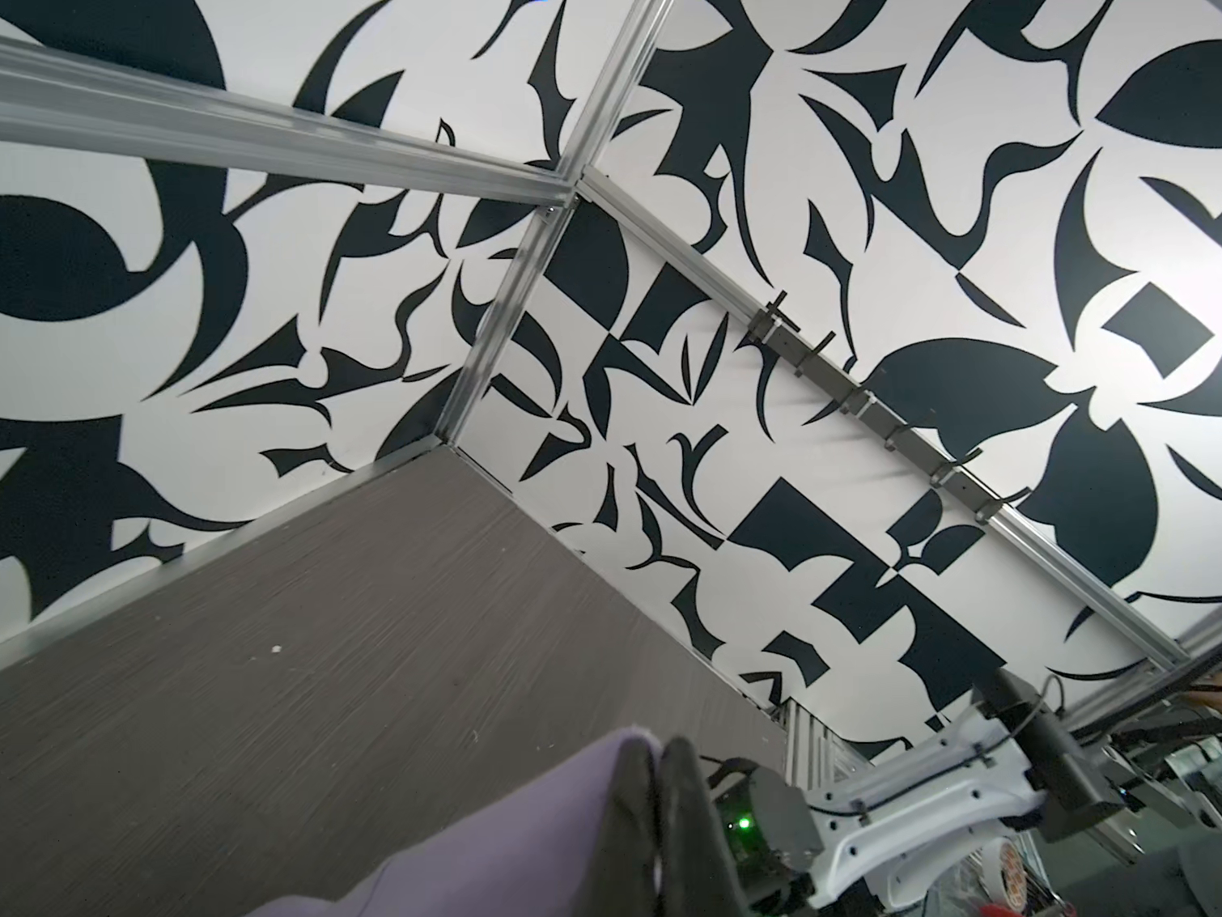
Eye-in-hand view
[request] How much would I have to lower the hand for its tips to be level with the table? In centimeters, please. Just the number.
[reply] 47.0
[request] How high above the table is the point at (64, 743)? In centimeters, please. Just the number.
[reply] 0.0
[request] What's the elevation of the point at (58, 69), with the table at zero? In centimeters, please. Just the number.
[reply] 41.1
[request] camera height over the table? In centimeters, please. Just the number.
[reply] 54.8
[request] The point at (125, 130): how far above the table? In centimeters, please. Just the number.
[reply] 39.3
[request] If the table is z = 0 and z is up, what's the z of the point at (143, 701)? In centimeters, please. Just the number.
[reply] 0.0
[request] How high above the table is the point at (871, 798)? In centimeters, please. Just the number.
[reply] 30.7
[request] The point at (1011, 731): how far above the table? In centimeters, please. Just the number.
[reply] 39.3
